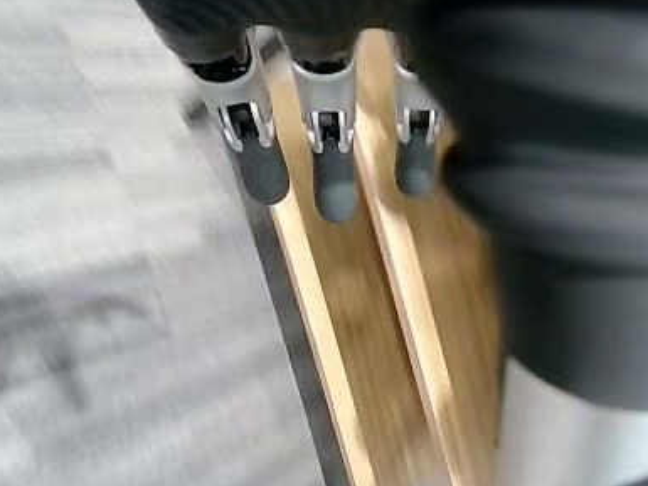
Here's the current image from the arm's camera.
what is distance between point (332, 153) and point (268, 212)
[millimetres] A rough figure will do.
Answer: 574 millimetres.
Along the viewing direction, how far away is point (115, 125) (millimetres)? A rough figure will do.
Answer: 616 millimetres.
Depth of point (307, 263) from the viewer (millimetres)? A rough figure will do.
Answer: 620 millimetres.
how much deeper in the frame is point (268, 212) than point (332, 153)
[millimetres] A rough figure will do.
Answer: 569 millimetres.
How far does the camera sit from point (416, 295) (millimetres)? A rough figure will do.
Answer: 462 millimetres.
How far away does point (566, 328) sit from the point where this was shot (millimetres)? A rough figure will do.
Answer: 61 millimetres.
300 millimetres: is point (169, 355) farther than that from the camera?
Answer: Yes.
